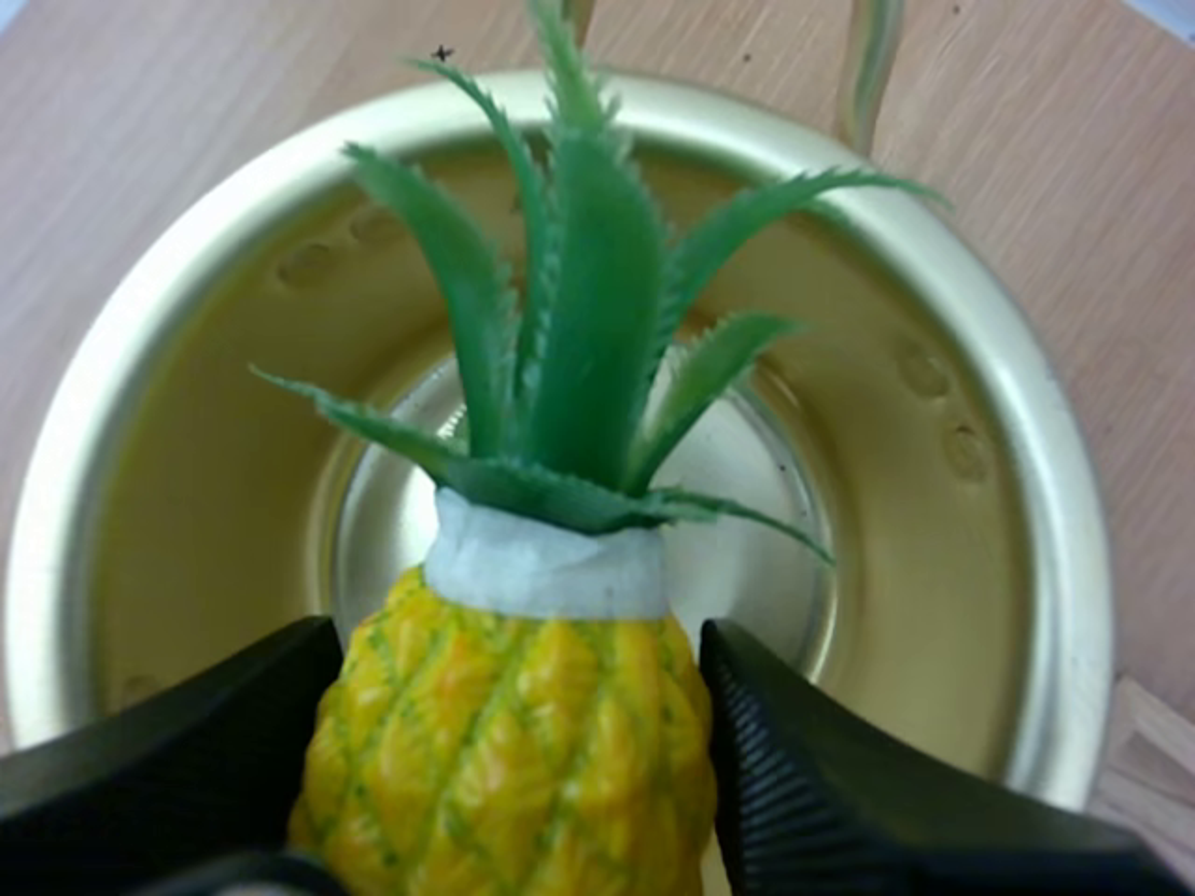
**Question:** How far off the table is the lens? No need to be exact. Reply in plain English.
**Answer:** The camera is 20 cm above the table.

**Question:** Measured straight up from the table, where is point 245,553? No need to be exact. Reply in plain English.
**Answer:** Relative to the table, the height of point 245,553 is 4 cm.

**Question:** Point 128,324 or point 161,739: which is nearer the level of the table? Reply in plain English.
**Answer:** Of point 128,324 and point 161,739, point 128,324 is lower.

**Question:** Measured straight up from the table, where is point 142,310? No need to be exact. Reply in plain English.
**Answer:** Measured up from the table, point 142,310 is at 8 cm.

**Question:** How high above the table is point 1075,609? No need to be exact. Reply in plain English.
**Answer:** Measured up from the table, point 1075,609 is at 8 cm.

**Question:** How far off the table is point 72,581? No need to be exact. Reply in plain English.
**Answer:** Relative to the table, the height of point 72,581 is 8 cm.

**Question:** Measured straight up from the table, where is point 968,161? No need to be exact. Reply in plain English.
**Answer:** Measured up from the table, point 968,161 is at 0 cm.

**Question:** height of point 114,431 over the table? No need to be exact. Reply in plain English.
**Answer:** Relative to the table, the height of point 114,431 is 8 cm.

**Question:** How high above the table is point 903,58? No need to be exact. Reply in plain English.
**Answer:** Measured up from the table, point 903,58 is at 0 cm.

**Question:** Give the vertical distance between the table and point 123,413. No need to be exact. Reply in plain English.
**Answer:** Relative to the table, the height of point 123,413 is 7 cm.

